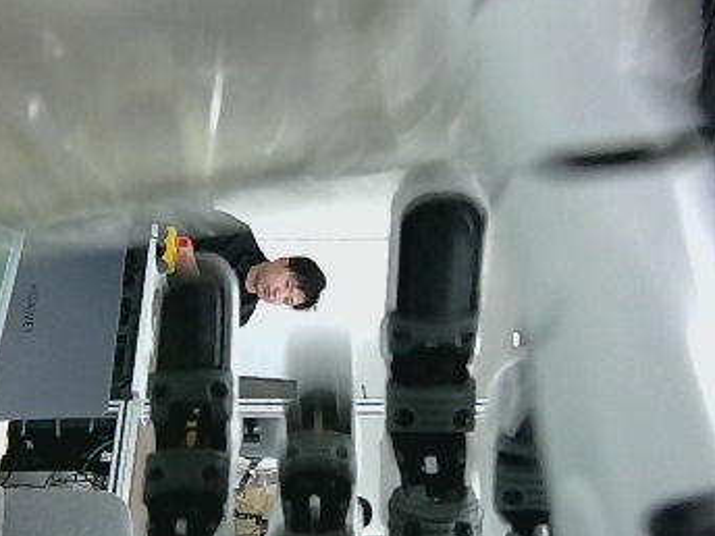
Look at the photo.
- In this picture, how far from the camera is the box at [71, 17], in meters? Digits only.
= 0.137
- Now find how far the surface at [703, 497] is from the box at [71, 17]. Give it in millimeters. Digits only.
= 104
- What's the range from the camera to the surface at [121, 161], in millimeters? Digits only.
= 149
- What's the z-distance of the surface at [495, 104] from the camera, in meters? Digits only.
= 0.100
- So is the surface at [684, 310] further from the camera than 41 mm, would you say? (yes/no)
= yes
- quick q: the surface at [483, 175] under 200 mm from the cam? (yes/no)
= yes
